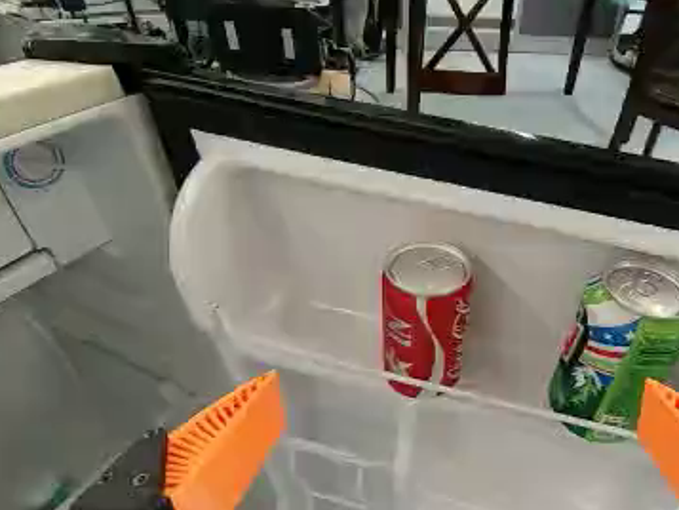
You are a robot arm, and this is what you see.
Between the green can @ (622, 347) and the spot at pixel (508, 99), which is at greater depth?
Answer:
Probably the spot at pixel (508, 99).
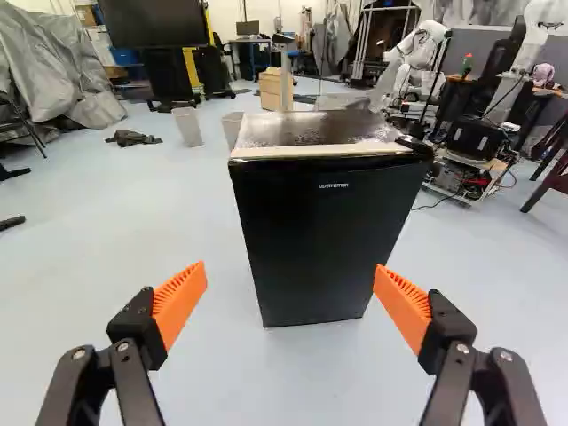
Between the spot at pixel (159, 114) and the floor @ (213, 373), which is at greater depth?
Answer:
Probably the spot at pixel (159, 114).
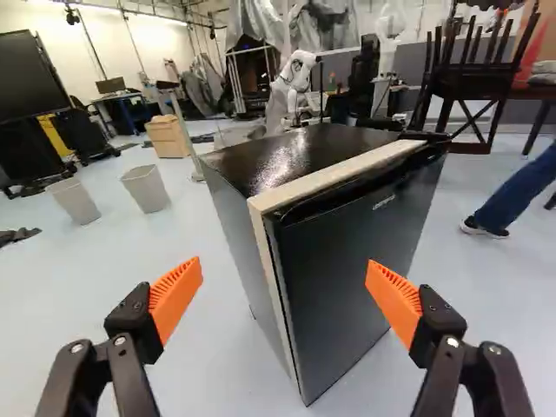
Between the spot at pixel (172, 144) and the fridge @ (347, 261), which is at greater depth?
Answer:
Probably the spot at pixel (172, 144).
